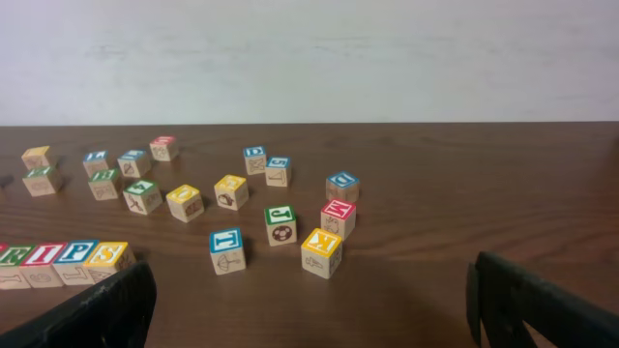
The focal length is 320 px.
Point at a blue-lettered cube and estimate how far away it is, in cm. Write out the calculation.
Position in the image: (342, 183)
Endpoints: (326, 186), (359, 186)
Size in the image = 359 - 326 = 33 px
Actual size: about 4.0 cm
Depth = focal length * actual size / size in the image = 320 * 4.0 / 33 = 38.8 cm
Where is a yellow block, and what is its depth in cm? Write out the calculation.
Position in the image: (323, 241)
Endpoints: (308, 236), (336, 248)
Size in the image = sqrt((336 - 308)^2 + (248 - 236)^2) = 30 px
Actual size: about 2.9 cm
Depth = focal length * actual size / size in the image = 320 * 2.9 / 30 = 30.9 cm
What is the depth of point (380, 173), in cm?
45.6
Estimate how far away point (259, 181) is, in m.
0.450
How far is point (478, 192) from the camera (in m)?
0.409
